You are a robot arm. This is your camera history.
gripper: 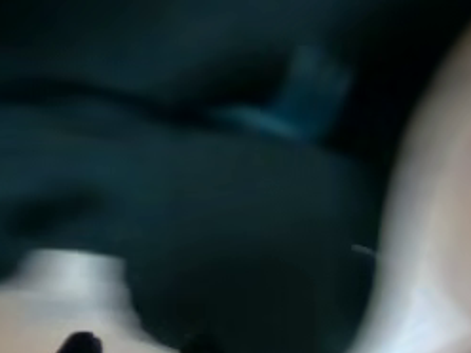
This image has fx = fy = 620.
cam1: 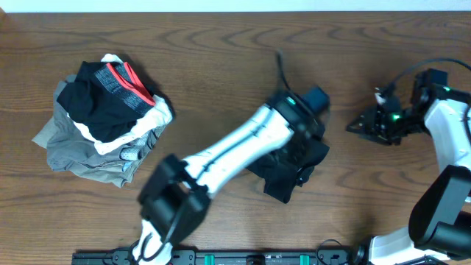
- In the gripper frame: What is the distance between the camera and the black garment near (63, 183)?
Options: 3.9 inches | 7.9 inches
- 7.9 inches
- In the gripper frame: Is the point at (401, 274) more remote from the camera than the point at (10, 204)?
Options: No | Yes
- Yes
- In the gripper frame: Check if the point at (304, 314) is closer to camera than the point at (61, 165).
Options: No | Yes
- No
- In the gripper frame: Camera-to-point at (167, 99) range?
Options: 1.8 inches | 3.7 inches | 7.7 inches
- 7.7 inches
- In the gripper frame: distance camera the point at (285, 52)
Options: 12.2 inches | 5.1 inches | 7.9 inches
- 7.9 inches
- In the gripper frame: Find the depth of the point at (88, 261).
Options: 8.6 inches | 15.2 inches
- 8.6 inches
